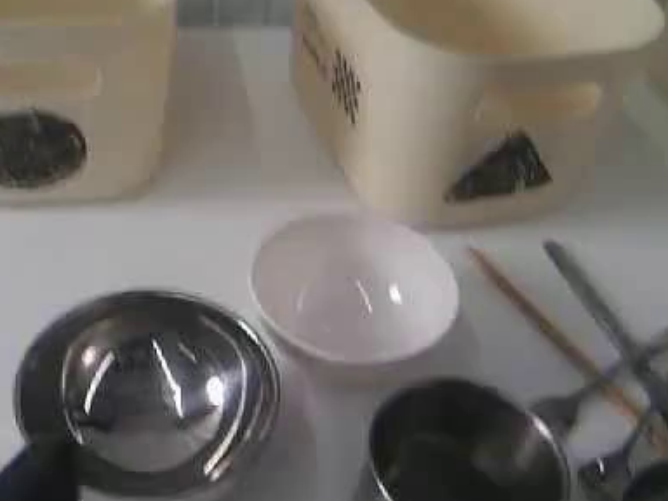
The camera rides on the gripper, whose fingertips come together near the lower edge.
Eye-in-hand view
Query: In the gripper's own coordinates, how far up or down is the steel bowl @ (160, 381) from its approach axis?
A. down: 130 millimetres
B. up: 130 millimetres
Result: A. down: 130 millimetres
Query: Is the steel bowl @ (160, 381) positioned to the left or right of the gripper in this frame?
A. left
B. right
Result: A. left
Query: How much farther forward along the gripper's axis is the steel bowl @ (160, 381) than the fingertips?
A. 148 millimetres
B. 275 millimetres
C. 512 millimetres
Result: B. 275 millimetres
